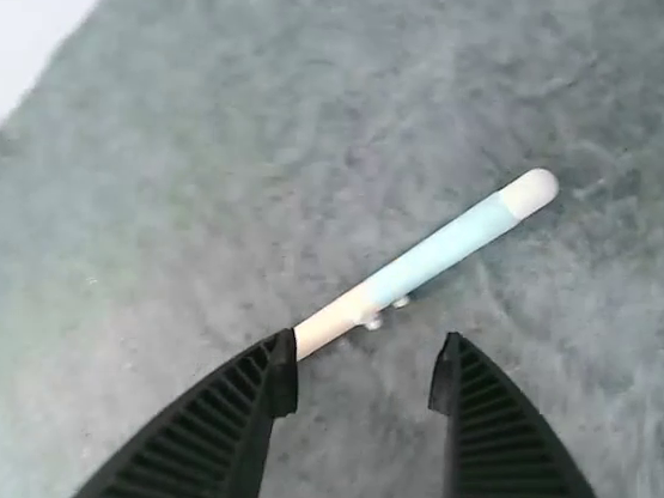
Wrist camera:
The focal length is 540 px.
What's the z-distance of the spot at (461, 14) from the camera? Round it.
About 19cm.

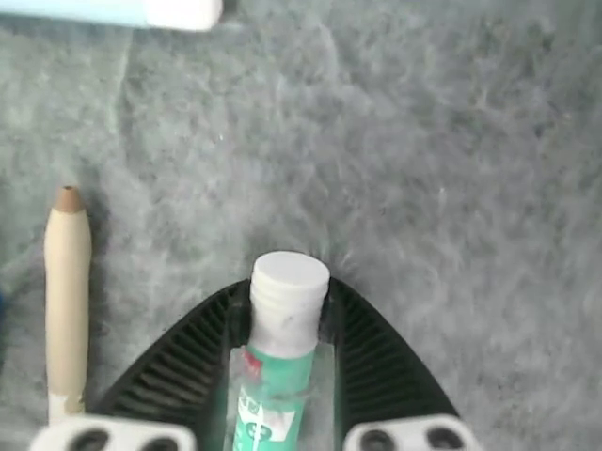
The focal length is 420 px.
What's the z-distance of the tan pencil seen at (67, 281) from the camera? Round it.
About 12cm.

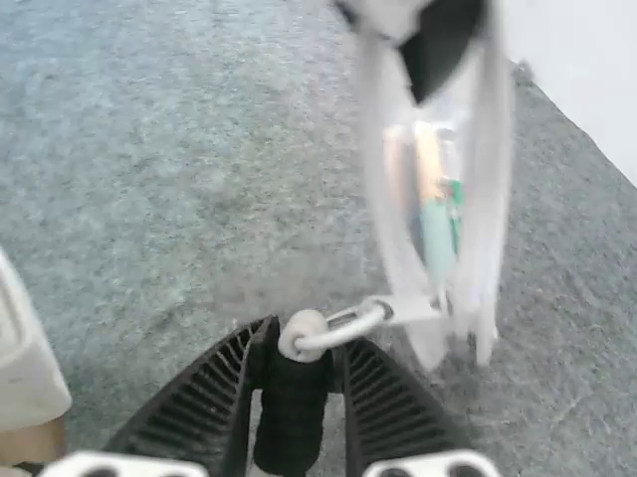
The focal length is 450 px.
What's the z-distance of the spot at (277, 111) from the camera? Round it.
About 36cm.

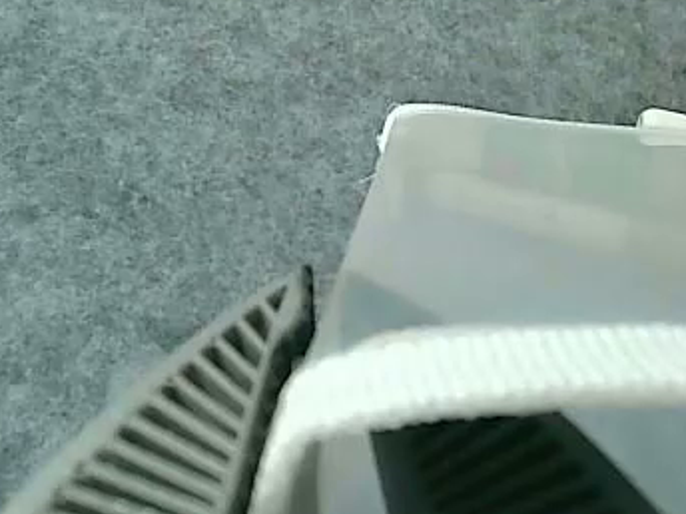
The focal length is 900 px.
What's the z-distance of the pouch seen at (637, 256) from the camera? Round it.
About 27cm.

